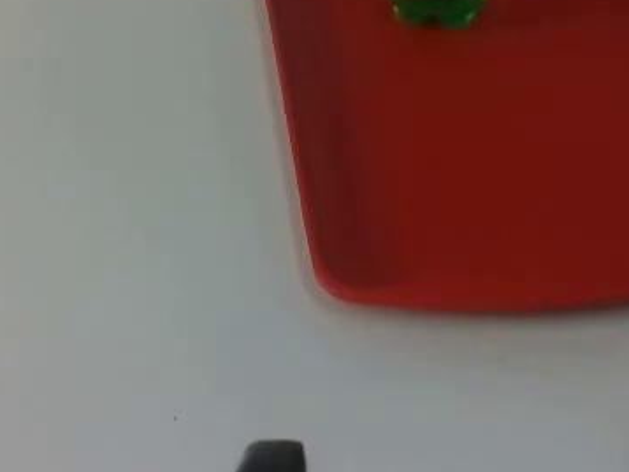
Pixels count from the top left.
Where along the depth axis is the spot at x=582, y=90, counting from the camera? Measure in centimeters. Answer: The depth of the spot at x=582, y=90 is 55.2 centimeters.
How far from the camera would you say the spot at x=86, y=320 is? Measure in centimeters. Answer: Along the camera's viewing axis, the spot at x=86, y=320 is 47.5 centimeters out.
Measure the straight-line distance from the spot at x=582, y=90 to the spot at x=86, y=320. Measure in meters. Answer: A straight line from the spot at x=582, y=90 to the spot at x=86, y=320 would be 0.274 meters long.
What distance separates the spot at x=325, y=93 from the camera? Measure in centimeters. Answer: From where the picture was taken, the spot at x=325, y=93 is about 55.7 centimeters away.
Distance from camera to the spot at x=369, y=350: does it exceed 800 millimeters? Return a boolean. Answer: false
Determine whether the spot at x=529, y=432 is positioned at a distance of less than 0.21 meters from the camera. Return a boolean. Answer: false
